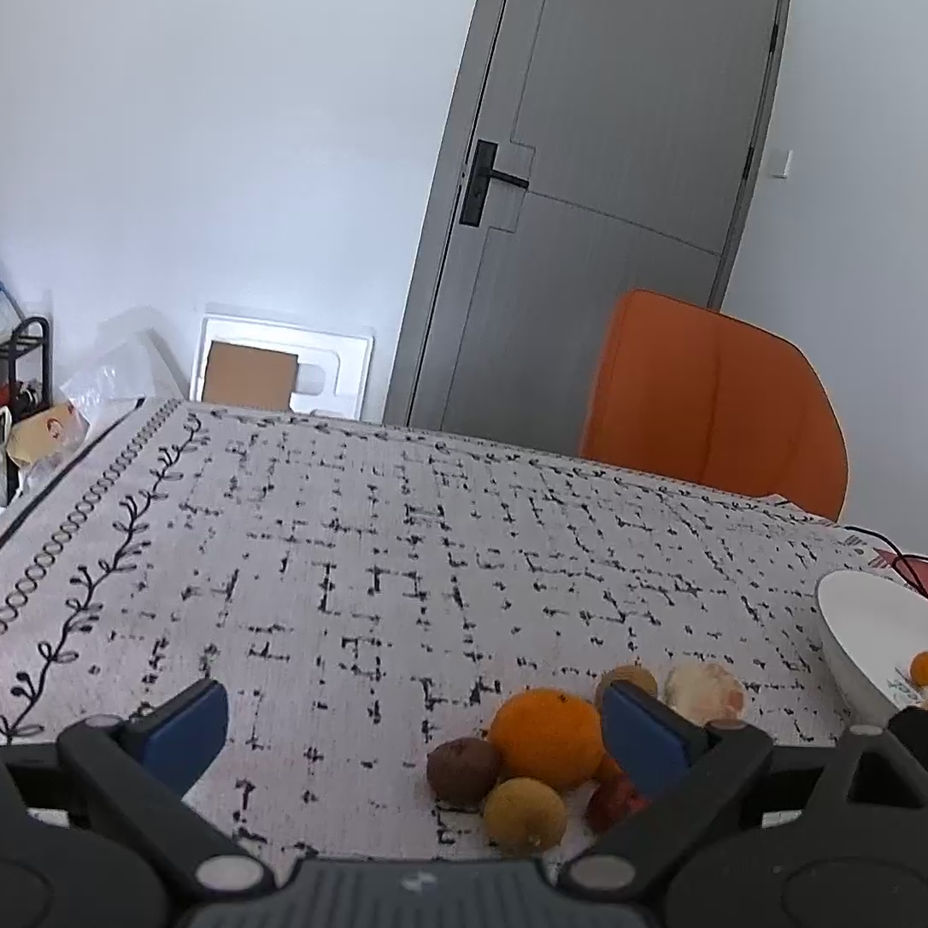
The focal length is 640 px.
(1) I need to know which of the peeled pinkish segment and the yellow-brown round fruit near (x=525, y=816) is farther from the camera.
Solution: The peeled pinkish segment.
(2) Would the dark brown fruit near (x=464, y=770) go between two walls 3.6 centimeters apart?
Solution: Yes.
(3) From the camera's point of view, is the dark brown fruit near (x=464, y=770) or the small round orange fruit near (x=925, y=669) farther away?
Solution: The small round orange fruit.
